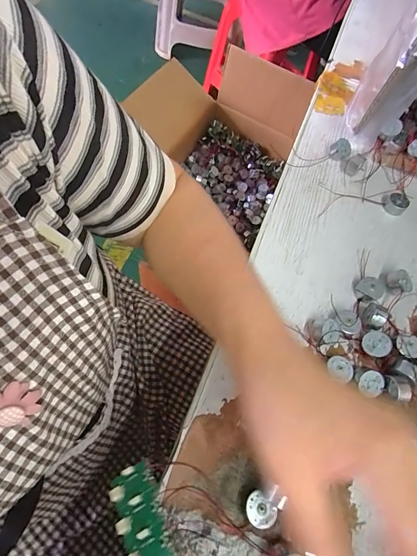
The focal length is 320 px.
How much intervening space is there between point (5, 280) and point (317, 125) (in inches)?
16.62

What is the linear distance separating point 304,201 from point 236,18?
1182 mm

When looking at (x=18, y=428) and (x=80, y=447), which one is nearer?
(x=18, y=428)

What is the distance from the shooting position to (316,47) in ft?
3.404

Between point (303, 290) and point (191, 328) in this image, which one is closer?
point (303, 290)

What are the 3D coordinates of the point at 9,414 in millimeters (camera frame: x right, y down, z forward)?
(-115, 79, 186)

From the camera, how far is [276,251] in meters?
0.343

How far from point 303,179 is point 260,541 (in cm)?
35.5

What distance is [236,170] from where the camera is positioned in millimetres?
803

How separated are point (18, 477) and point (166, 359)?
0.218 meters

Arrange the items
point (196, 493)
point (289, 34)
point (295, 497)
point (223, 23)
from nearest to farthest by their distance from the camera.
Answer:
point (295, 497) → point (196, 493) → point (289, 34) → point (223, 23)

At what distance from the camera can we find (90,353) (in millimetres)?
232

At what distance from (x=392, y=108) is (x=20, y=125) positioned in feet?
1.327

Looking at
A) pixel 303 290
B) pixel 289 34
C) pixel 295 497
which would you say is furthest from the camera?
pixel 289 34

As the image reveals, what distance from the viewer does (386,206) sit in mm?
378

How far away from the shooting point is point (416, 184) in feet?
1.311

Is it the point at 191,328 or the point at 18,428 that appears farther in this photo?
the point at 191,328

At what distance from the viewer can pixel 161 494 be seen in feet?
0.706

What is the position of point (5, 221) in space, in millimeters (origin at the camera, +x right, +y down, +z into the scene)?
(-102, -29, 162)

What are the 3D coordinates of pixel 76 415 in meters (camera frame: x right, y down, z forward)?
(-0.103, 0.107, 0.250)

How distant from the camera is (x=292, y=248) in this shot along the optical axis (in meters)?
0.343

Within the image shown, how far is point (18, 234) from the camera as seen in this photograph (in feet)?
0.547
